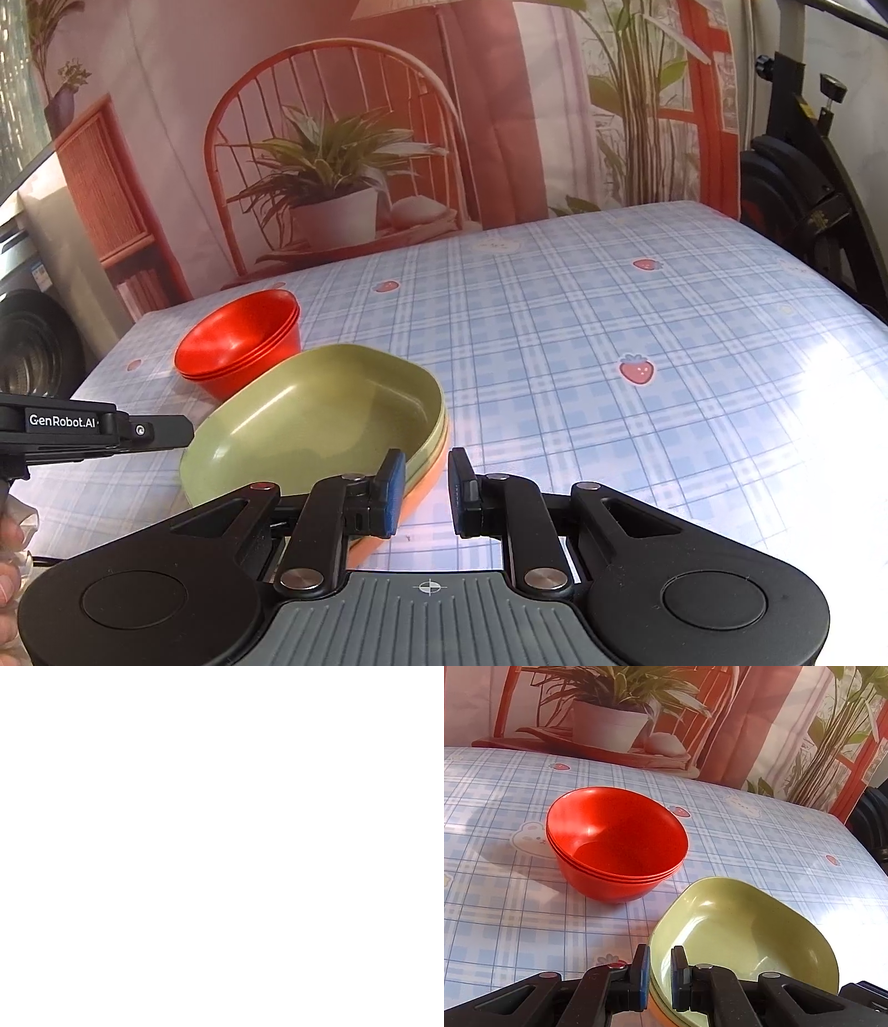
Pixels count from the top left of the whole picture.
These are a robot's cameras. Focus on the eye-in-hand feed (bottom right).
Give me the range from the camera to point x=880, y=718. Give it in inches. Tell me briefly.
Answer:
Estimated at 24.3 inches.
Give me the range from the camera to the printed backdrop at pixel x=622, y=682. Give it in inches. Tell me briefly.
Answer:
Estimated at 19.4 inches.
Give me the range from the camera to point x=510, y=980. Give it in inches. Tell me briefly.
Answer:
Estimated at 6.9 inches.
